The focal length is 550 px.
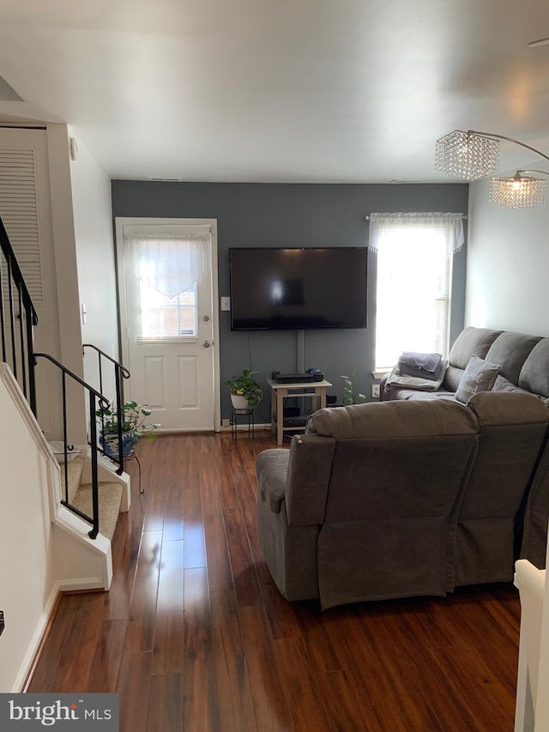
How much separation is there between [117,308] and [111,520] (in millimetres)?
2778

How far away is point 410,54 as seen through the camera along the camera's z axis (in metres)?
2.41

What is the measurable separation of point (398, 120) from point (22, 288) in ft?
8.02

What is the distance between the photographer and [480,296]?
5590 mm

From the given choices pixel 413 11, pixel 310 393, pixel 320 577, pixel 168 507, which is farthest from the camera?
pixel 310 393

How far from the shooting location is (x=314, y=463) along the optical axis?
219 cm

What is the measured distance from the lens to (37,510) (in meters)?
2.38

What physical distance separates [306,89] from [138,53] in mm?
888

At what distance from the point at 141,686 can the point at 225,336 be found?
3.84 meters

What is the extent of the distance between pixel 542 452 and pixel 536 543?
49 centimetres

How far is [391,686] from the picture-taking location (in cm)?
201

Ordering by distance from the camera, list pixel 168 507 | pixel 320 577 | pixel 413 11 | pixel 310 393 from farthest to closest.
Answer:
1. pixel 310 393
2. pixel 168 507
3. pixel 320 577
4. pixel 413 11

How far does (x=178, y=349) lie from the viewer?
218 inches

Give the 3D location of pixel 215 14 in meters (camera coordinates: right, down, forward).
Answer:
(-0.22, -1.31, 2.03)

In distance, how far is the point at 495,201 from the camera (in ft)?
12.1

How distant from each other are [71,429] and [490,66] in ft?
10.3

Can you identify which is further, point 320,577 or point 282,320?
point 282,320

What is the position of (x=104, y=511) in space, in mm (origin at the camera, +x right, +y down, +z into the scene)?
(-992, 850, 3176)

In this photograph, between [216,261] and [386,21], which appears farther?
[216,261]

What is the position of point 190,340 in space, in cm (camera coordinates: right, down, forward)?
(-86, -26, 554)

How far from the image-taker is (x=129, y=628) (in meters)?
2.39

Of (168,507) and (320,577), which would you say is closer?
(320,577)

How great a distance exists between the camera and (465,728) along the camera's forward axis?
181 centimetres
